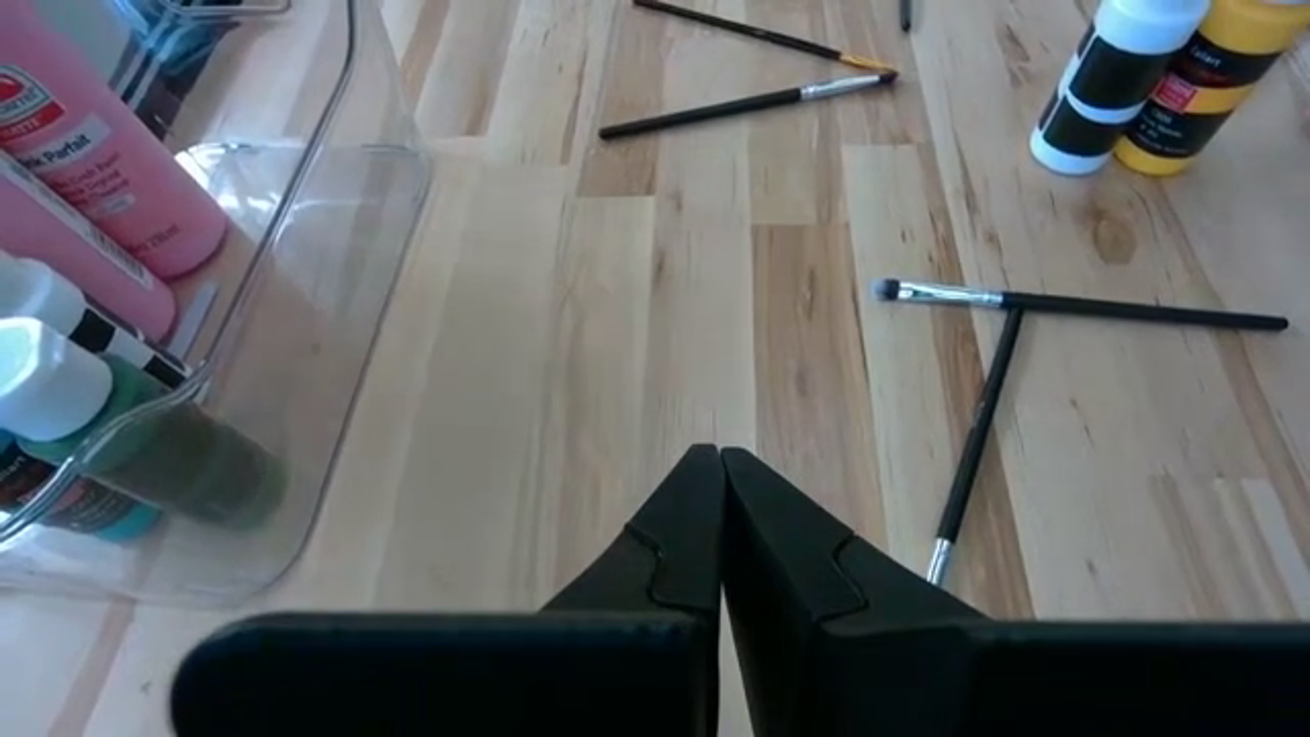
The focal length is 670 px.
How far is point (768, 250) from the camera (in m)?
0.29
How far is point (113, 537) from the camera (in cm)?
23.6
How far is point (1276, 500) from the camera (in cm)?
22.4
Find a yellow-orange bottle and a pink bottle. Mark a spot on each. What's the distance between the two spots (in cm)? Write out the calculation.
Yellow-orange bottle: pixel (1225, 50), depth: about 24.6 cm
Pink bottle: pixel (74, 134), depth: about 24.6 cm
Difference in the image plane: about 43.3 cm
Depth difference = 24.6 - 24.6 = 0.0 cm
Distance = sqrt(difference in the image plane^2 + depth difference^2) = sqrt(43.3^2 + 0.0^2) = 43.3 cm
